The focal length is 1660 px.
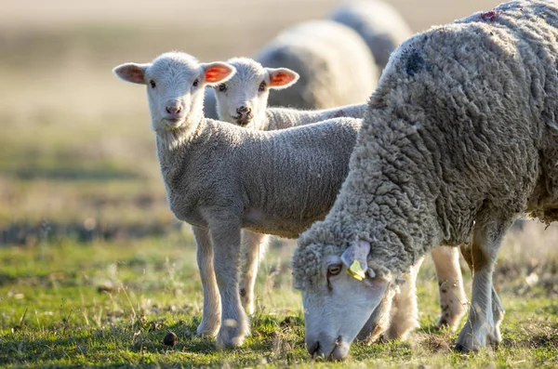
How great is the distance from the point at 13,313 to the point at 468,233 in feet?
19.2

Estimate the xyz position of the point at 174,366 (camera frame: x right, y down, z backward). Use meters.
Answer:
(-0.71, 1.23, -11.21)

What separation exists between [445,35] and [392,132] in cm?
104

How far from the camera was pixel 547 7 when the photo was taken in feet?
42.7

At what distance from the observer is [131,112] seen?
208 feet

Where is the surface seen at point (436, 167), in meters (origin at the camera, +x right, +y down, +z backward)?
(1.10, -0.12, -11.62)

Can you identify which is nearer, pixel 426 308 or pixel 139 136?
pixel 426 308

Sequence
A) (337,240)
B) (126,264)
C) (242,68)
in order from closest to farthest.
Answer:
1. (337,240)
2. (242,68)
3. (126,264)

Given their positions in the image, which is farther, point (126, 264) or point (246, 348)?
point (126, 264)

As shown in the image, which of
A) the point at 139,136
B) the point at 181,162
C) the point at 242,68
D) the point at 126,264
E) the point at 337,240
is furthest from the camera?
the point at 139,136

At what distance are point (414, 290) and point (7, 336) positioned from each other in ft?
11.1

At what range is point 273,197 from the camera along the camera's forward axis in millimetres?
13156

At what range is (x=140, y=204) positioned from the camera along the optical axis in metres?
31.4

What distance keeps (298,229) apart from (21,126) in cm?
3871

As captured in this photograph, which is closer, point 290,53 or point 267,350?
point 267,350

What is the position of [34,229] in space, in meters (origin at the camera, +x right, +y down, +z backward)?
(-3.96, 0.72, -26.87)

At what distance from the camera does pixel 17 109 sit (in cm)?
5969

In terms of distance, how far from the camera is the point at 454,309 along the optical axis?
14.6m

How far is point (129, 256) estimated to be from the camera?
23.9m

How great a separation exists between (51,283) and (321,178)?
785cm

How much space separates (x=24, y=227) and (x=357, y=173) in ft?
53.2

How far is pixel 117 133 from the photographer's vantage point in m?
50.8

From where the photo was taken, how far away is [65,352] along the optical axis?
12109 mm
